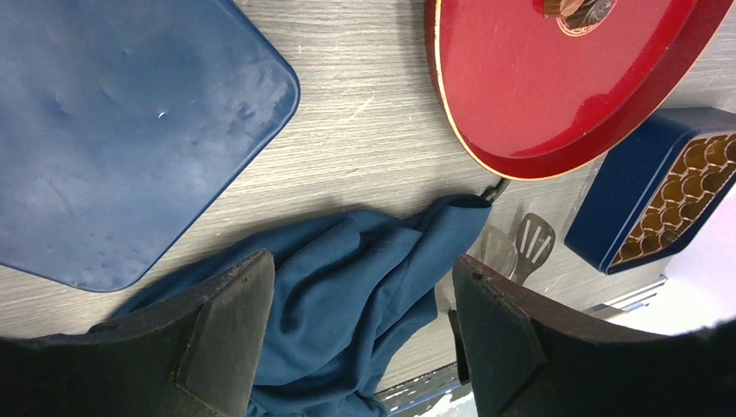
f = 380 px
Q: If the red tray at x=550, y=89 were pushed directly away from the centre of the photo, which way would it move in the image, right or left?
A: right
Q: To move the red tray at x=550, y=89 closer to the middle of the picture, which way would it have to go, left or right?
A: left
